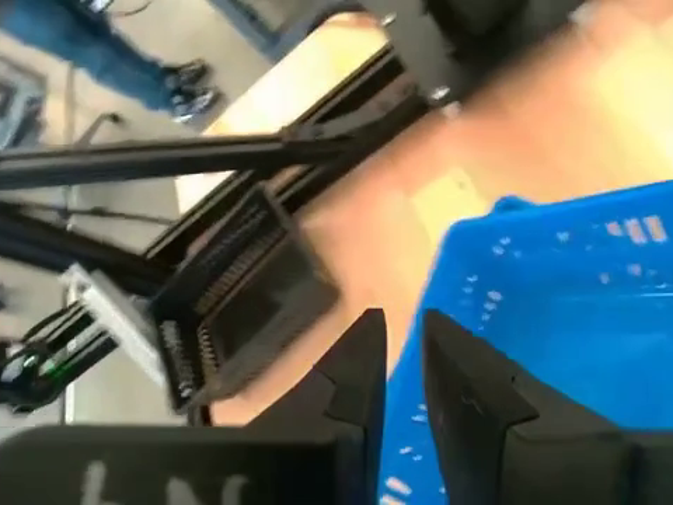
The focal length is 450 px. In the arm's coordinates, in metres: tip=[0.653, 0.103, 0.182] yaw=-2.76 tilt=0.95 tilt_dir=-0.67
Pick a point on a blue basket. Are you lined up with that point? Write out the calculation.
Blue basket: at (574, 279)
Going straight down, the gripper lands at: (565, 400)
Offset right in the picture ≈ 0.019 m
Offset up in the picture ≈ 0.056 m
Picture right, in the arm's axes = (cos(yaw), sin(yaw)) = (cos(-2.76), sin(-2.76)) = (-0.928, -0.372)
Picture up, in the arm's axes = (-sin(yaw), cos(yaw)) = (0.372, -0.928)
Move = offset right × picture right + offset up × picture up = 0.019 × (-0.928, -0.372) + 0.056 × (0.372, -0.928) = (0.003, -0.059) m
New position = tip + move = (0.653, 0.103) + (0.003, -0.059) = (0.656, 0.044) m
Length of the move = √(0.003² + (-0.059)²) = 0.059 m
Lined up (within 0.02 m)? 0.059 ≥ 0.02, so no
